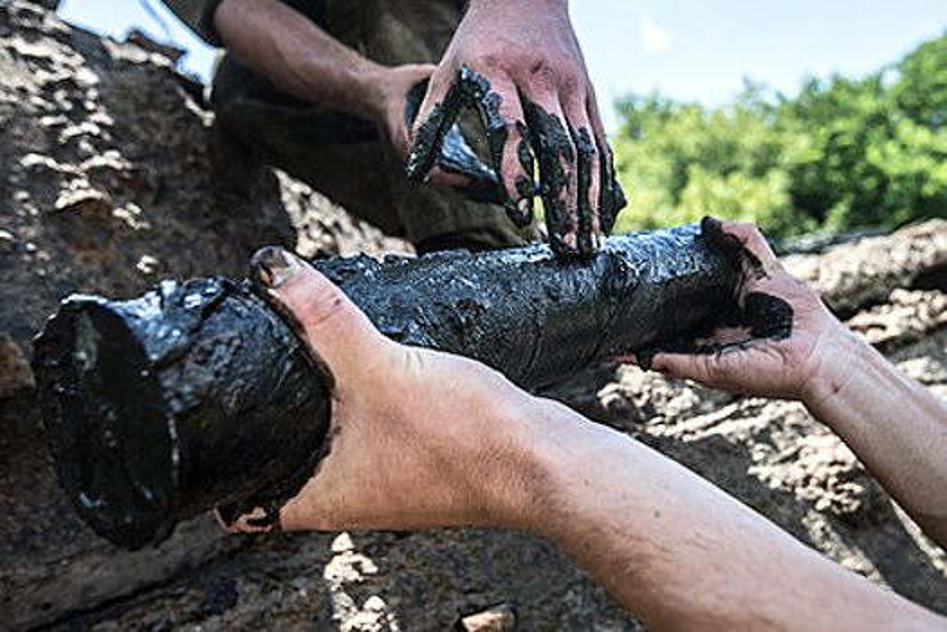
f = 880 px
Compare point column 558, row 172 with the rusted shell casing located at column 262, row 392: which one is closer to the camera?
The rusted shell casing located at column 262, row 392.

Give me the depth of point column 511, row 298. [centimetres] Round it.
53 centimetres.

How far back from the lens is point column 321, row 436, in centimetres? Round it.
43 centimetres.

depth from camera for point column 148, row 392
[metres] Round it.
0.38 metres.

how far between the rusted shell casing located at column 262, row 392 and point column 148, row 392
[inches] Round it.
2 inches.

